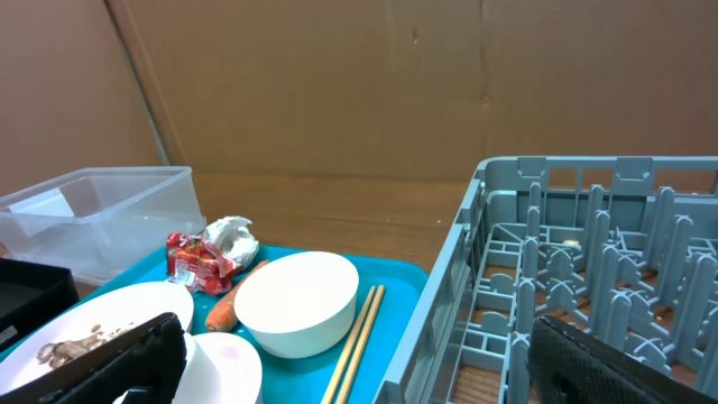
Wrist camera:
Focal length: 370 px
How wide is the white bowl at pixel <295, 301> where the fingers would close on it? Reply in plain English.
Answer:
Just about 4.4 inches.
Measure how far the white bowl at pixel <295, 301> and the red shiny snack wrapper at pixel <200, 268> are from each other. Reply in plain English.
Answer:
Just about 7.0 inches.
